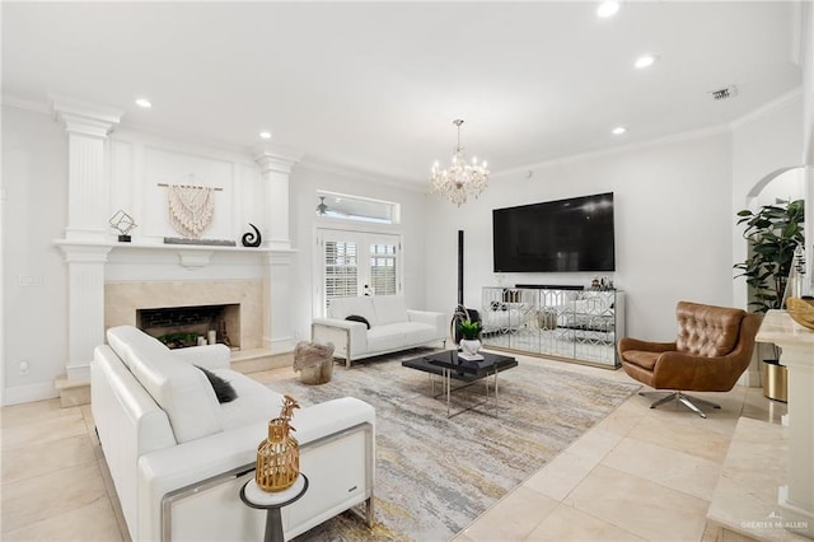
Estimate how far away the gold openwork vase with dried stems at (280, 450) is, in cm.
148.2
